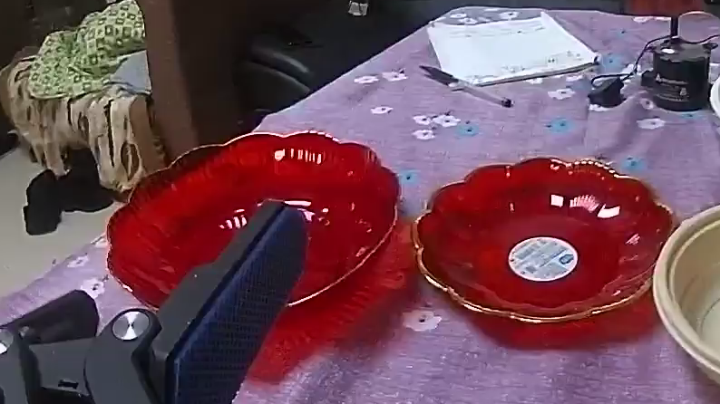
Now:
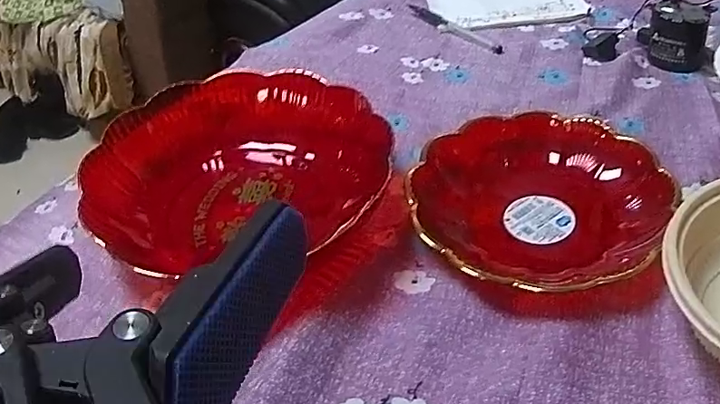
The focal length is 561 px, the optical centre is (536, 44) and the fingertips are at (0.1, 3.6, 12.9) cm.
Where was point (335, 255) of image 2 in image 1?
[346, 298]
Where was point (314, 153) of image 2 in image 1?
[328, 207]
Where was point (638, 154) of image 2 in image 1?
[637, 191]
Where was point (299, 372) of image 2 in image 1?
[311, 403]
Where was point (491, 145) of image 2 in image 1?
[495, 191]
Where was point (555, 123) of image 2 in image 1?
[557, 167]
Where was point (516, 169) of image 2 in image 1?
[520, 213]
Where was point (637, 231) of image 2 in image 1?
[635, 264]
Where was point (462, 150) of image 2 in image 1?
[466, 197]
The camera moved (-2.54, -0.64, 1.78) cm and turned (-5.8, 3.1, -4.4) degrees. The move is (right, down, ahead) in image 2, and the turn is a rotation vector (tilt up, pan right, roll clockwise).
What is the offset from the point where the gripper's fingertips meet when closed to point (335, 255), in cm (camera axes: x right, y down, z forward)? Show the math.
Same point in image 1: (346, 298)
Lens distortion: too large to triangulate
Depth by eye: about 26.7 cm
Right of the camera: about -10.6 cm
Down from the camera: about 11.1 cm
From the fingertips = (right, down, depth) - fingertips = (-10.6, 11.1, 26.7) - (0.1, 3.6, 12.9) = (-10.7, 7.5, 13.8) cm
Between the fingers? no
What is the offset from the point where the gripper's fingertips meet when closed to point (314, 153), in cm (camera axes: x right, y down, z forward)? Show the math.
Same point in image 1: (328, 207)
Lens distortion: too large to triangulate
Depth by eye: about 34.8 cm
Right of the camera: about -14.8 cm
Down from the camera: about 7.3 cm
From the fingertips = (right, down, depth) - fingertips = (-14.8, 7.3, 34.8) - (0.1, 3.6, 12.9) = (-14.9, 3.7, 21.9) cm
Between the fingers? no
